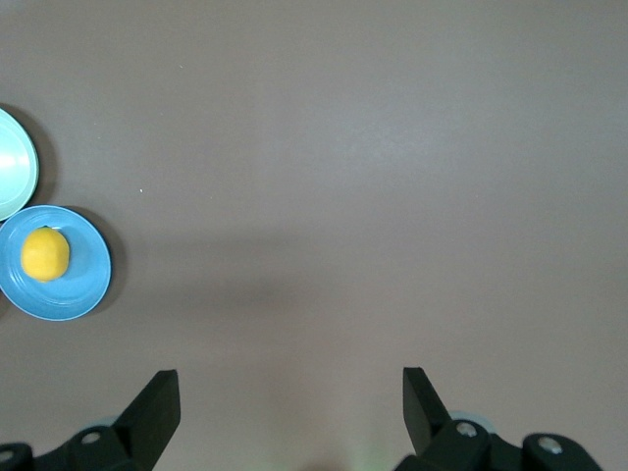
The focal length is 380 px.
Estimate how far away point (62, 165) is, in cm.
62.6
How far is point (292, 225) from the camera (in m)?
0.636
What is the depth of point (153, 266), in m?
0.651
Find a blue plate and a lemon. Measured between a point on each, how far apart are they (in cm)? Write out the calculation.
Blue plate: pixel (69, 296), depth ≈ 65.6 cm
Lemon: pixel (44, 249), depth ≈ 59.4 cm
Offset across the image ≈ 8.4 cm
Depth offset = 65.6 - 59.4 = 6.2 cm
Distance = √(offset across the image² + depth offset²) = √(8.4² + 6.2²) = 10.4 cm
